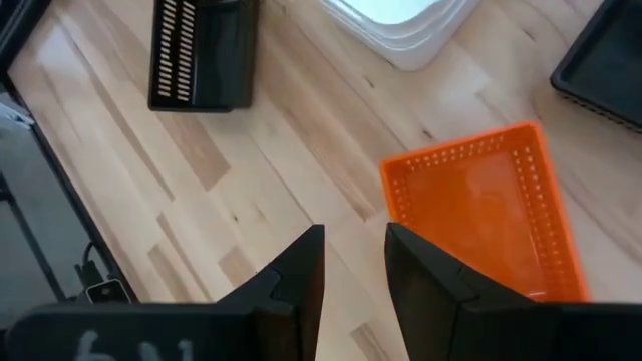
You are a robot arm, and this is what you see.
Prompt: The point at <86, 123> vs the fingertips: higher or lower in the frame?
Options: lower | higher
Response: higher

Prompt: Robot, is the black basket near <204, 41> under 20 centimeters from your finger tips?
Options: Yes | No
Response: No

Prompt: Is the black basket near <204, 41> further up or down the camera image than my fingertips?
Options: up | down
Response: up

